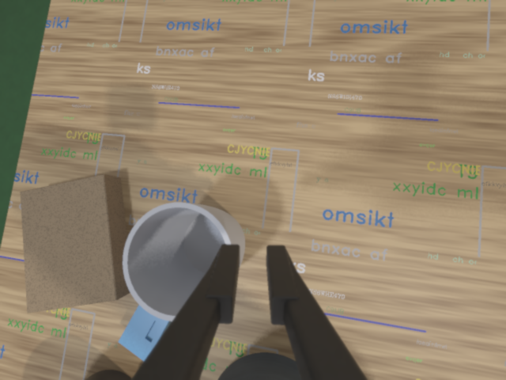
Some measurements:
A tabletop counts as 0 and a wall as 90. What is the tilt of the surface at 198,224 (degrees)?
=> 0
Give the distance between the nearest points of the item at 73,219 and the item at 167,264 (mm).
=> 60
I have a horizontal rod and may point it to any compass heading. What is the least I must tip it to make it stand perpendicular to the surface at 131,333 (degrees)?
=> 90
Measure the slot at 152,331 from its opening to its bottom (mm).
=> 3
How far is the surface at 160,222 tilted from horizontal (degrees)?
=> 89
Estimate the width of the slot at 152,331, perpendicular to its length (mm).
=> 8
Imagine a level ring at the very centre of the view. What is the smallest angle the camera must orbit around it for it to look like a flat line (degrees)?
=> 81
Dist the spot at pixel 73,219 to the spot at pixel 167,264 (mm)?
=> 120
